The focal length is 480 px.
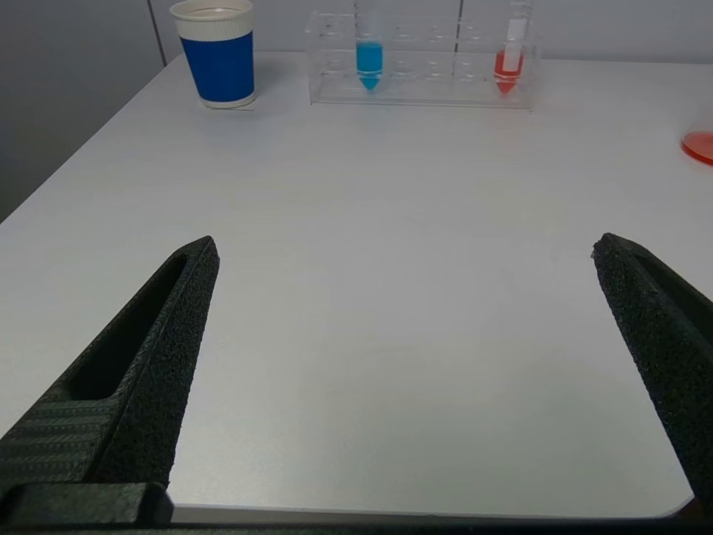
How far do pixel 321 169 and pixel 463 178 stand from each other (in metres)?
0.123

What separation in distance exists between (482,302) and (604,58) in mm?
527

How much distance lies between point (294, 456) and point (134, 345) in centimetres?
15.6

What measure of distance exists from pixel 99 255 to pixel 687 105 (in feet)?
1.977

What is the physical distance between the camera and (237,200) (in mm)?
382

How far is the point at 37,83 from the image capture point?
0.745m

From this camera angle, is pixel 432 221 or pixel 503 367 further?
pixel 432 221

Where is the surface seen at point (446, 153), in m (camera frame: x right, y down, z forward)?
(0.084, -0.105, 0.438)

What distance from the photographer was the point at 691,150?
427mm

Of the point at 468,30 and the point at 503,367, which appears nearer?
the point at 503,367

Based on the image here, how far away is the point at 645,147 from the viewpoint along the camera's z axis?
44.2cm

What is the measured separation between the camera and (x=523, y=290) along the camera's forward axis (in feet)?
0.992

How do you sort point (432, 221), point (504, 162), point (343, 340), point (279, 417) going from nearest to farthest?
point (279, 417), point (343, 340), point (432, 221), point (504, 162)

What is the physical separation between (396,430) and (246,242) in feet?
0.578

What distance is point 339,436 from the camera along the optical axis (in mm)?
232

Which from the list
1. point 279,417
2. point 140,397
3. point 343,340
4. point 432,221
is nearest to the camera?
point 140,397

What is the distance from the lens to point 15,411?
0.809 feet

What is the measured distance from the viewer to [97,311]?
0.296 m

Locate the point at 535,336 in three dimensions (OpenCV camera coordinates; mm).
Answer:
(104, 40, 275)

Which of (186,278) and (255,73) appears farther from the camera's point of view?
(255,73)

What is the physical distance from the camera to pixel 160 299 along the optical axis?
0.321ft

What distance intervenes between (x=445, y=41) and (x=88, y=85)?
21.35 inches

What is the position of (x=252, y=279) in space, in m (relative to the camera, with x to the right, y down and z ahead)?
(-0.067, 0.008, 0.314)
